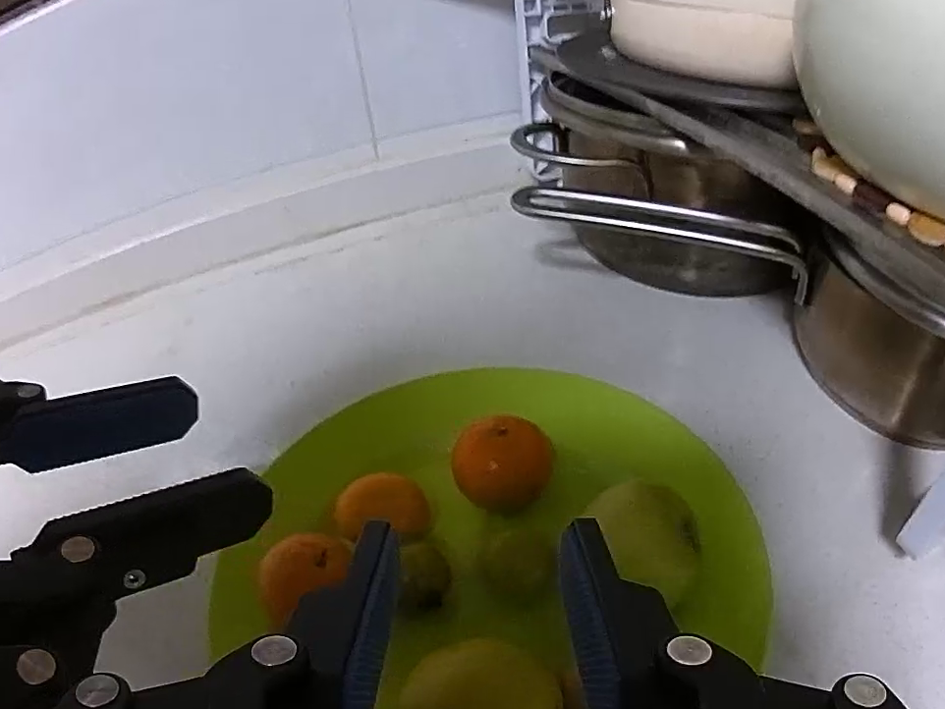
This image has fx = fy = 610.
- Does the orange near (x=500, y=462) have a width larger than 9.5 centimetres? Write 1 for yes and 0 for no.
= 0
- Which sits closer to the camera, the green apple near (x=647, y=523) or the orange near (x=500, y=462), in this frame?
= green apple
